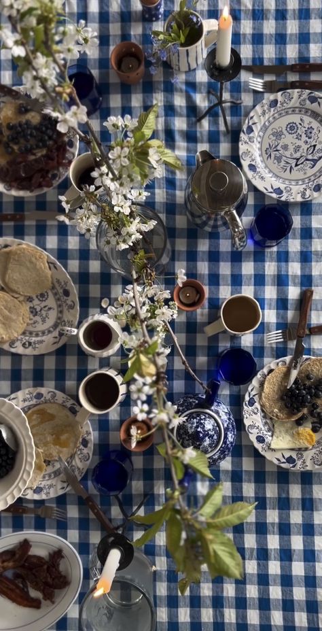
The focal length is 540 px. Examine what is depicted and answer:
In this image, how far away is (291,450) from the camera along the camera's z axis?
1.46m

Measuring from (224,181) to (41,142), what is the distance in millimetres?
521

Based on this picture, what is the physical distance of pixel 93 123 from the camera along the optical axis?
1521 millimetres

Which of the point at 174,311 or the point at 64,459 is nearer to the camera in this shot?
the point at 174,311

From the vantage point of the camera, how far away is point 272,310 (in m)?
1.51

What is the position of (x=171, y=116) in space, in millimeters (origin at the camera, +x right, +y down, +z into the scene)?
(30, -560, 1519)

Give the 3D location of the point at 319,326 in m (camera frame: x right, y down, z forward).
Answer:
(0.44, 0.03, 1.48)

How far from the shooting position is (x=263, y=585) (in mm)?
1496

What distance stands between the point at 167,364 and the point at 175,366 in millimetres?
27

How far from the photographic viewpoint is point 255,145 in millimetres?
1481

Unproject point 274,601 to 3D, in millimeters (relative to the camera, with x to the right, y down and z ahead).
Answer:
(315, 791, 1492)

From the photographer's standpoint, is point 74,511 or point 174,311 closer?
point 174,311

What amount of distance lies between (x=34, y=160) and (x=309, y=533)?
1269 millimetres

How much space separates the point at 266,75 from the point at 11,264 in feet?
2.88

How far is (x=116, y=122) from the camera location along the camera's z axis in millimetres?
870

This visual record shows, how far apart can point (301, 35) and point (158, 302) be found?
0.97 metres

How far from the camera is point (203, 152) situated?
4.45ft

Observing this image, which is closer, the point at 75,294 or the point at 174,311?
the point at 174,311

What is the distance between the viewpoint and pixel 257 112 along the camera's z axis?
4.83 ft

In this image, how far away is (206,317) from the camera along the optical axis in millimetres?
1517

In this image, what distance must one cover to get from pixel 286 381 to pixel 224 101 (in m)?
0.78
